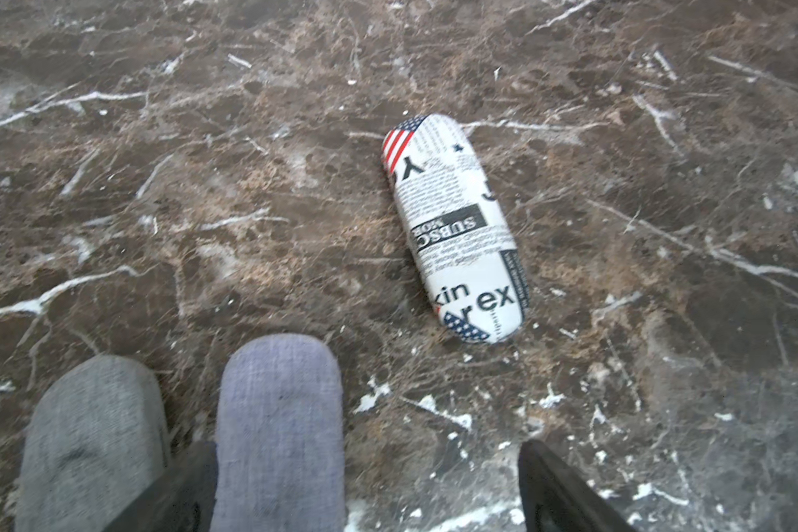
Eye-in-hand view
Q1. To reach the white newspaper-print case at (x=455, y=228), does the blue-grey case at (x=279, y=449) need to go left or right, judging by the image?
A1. right

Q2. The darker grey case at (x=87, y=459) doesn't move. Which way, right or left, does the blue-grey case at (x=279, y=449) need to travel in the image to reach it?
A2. left

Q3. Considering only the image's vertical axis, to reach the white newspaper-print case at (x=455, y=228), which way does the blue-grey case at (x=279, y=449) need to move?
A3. up

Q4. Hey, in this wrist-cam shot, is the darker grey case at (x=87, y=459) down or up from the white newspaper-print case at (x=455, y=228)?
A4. down

